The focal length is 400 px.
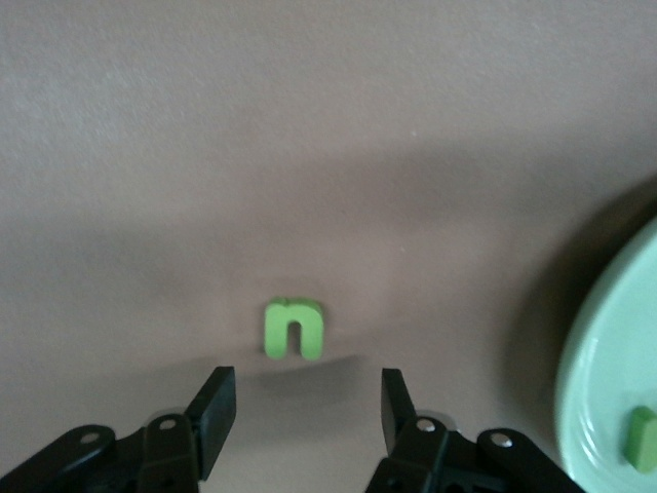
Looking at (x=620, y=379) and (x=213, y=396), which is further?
(x=620, y=379)

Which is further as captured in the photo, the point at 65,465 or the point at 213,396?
the point at 213,396

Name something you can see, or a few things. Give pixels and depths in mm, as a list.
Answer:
- green letter (275, 330): 159 mm
- green plate (606, 381): 178 mm

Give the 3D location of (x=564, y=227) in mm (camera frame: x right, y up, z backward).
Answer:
(96, 10, -164)

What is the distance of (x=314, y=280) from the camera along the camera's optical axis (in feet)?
0.536

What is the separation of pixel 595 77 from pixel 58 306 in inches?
9.01

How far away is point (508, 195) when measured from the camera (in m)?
0.159

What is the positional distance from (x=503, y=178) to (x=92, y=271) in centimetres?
16.7

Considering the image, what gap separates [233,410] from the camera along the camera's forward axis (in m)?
0.158

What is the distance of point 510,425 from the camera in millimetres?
188

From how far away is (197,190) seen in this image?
151 millimetres

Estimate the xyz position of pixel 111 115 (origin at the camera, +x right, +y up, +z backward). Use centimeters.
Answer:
(-8.0, 4.9, -14.2)

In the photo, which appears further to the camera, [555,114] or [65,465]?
[555,114]

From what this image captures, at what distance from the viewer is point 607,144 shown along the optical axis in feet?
0.510

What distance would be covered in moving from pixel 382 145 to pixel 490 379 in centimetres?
11.6

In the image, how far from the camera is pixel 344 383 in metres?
0.177

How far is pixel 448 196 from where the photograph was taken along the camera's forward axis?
0.157 m

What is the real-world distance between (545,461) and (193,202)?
13.8 centimetres
